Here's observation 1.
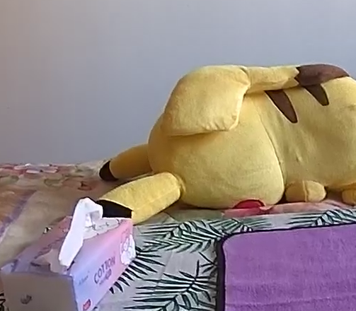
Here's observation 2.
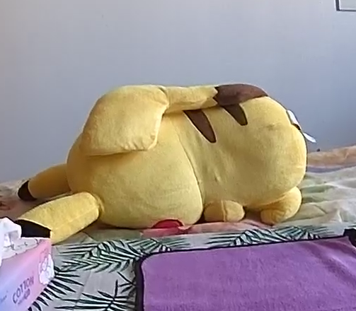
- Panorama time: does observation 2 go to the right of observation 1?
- Yes.
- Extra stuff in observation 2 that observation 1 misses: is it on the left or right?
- Right.
